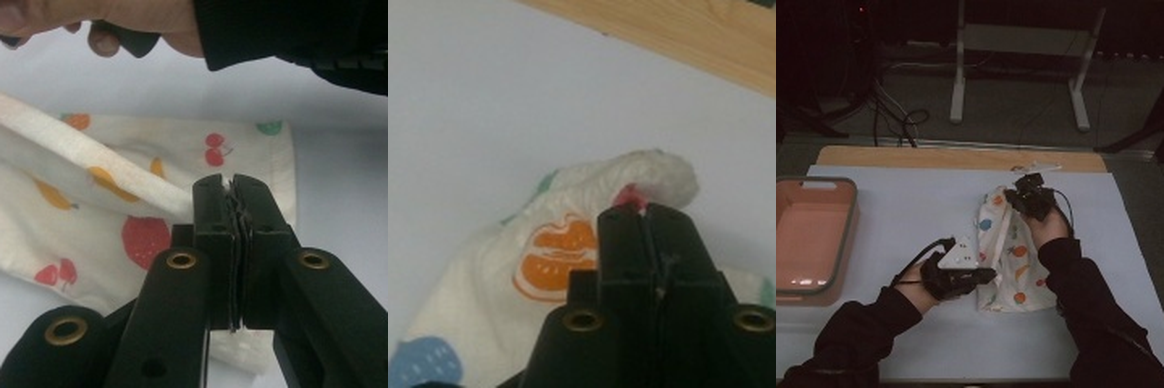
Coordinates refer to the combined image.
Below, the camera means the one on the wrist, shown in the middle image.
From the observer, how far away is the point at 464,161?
0.734 feet

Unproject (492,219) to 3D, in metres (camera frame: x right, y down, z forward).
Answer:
(-0.038, 0.011, 0.206)

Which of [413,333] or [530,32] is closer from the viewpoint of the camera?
[413,333]

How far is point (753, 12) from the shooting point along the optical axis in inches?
12.27

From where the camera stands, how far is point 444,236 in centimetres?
20.2

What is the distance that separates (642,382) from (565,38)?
22.7cm

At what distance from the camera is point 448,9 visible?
0.288m

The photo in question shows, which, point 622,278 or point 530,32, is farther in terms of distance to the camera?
point 530,32

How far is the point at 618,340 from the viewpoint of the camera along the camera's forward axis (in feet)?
0.221

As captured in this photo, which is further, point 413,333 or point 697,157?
point 697,157

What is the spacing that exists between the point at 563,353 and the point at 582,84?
201mm

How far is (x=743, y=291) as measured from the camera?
0.590ft

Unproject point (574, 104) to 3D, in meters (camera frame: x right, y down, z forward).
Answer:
(-0.004, -0.044, 0.242)

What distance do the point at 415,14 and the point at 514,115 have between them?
0.104m

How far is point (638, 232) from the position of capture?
3.68 inches

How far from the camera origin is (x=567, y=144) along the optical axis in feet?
0.747

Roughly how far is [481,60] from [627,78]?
79mm
